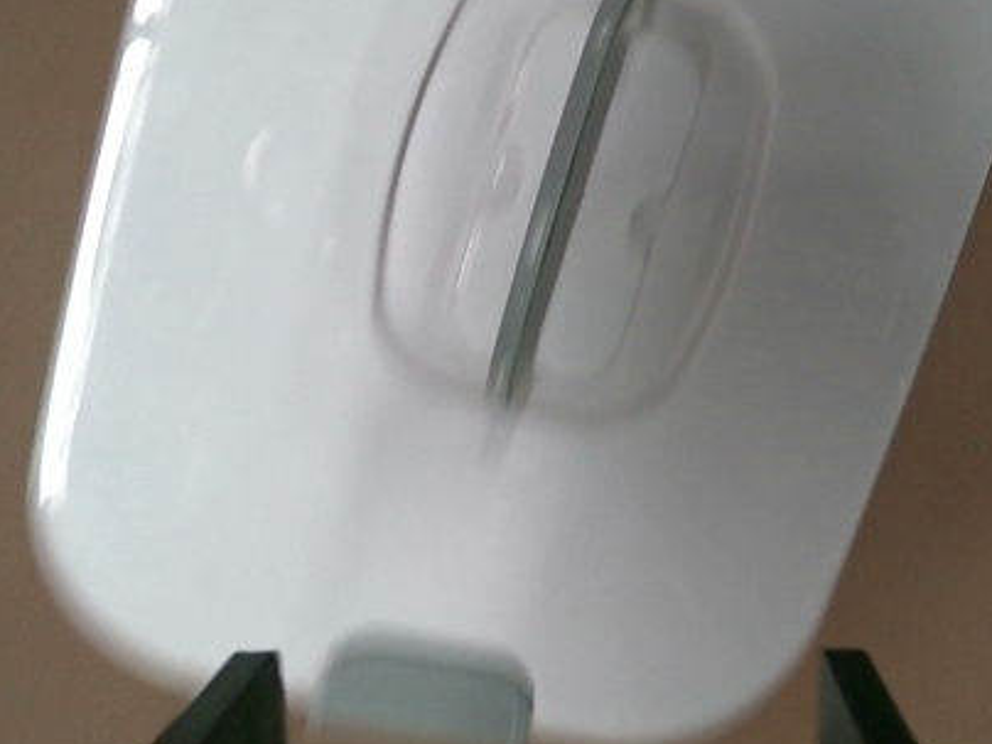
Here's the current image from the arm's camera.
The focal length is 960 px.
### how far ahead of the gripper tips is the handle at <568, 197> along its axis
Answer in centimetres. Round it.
11 centimetres

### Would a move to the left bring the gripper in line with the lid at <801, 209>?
No

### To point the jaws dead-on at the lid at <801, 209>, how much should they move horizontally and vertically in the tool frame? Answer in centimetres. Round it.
7 centimetres right, 8 centimetres up

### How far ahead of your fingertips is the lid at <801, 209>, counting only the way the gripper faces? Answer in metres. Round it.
0.12 metres

